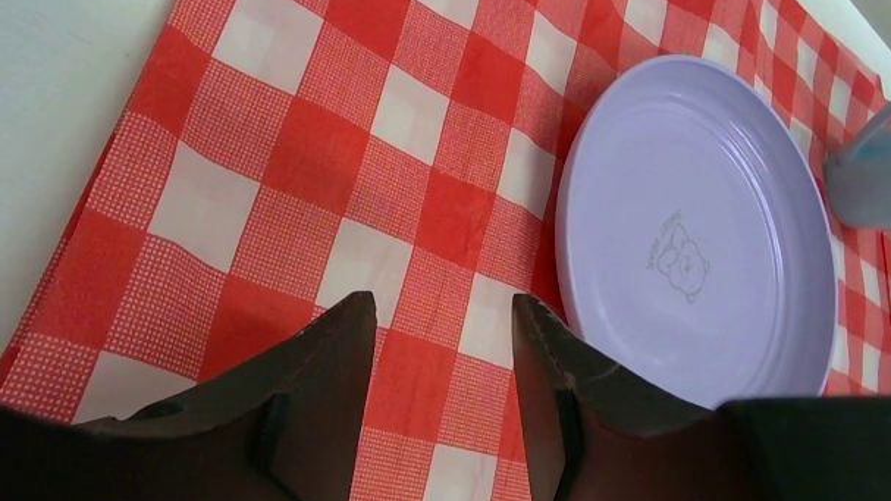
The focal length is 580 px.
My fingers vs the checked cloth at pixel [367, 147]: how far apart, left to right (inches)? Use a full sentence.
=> In the left-right direction, the checked cloth at pixel [367, 147] is displaced from the claw by 1.3 inches left.
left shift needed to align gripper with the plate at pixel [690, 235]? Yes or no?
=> no
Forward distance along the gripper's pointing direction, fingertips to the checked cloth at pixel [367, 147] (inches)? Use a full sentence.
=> The approach-axis offset between the TCP and the checked cloth at pixel [367, 147] is 3.0 inches.
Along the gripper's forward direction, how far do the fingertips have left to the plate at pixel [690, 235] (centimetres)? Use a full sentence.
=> Moving straight along its axis, the tool tip reaches the level of the plate at pixel [690, 235] after 10.9 centimetres.
